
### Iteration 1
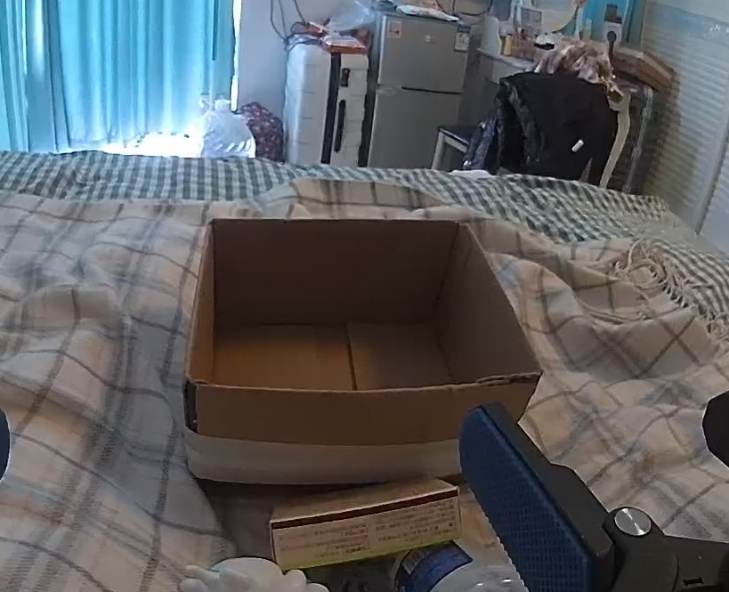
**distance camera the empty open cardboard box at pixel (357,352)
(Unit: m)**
Maybe 0.48 m.

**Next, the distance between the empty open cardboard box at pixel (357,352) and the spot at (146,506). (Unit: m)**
Estimated: 0.23 m.

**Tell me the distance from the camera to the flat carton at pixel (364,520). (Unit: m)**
The depth is 0.28 m.


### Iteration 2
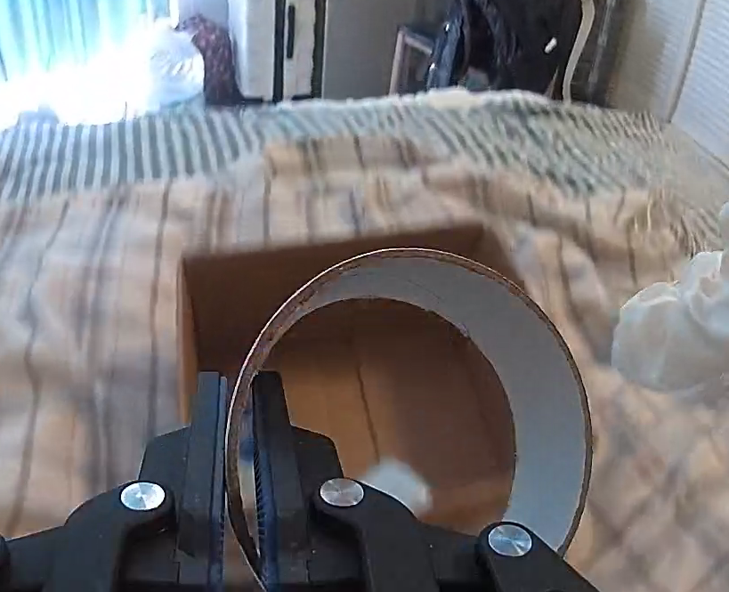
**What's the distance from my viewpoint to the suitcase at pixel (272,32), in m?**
1.85 m, roughly.


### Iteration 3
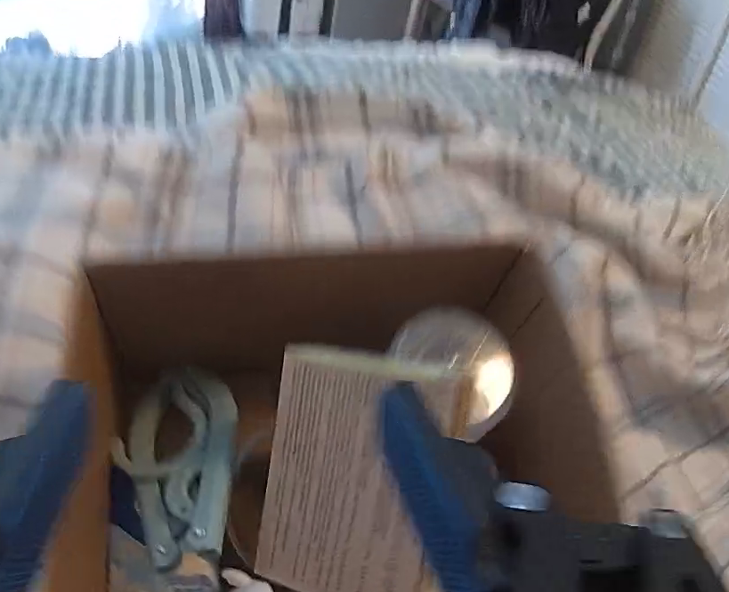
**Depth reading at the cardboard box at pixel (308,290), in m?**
Around 0.26 m.

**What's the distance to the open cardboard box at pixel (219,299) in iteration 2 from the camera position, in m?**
I'd estimate 0.36 m.

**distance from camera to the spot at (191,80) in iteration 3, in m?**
The depth is 0.46 m.

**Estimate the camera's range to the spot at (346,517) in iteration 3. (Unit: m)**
Maybe 0.20 m.

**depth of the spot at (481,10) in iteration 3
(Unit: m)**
Looks like 1.27 m.

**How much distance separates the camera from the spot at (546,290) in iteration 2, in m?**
It's 0.47 m away.

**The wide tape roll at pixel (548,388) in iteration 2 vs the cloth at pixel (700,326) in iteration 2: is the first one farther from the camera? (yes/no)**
no

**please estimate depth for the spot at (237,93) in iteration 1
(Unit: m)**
Roughly 2.35 m.

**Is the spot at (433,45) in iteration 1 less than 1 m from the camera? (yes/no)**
no

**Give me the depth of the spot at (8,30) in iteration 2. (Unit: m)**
I'd estimate 1.77 m.

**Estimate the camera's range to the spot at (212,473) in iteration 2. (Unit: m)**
That's 0.08 m.

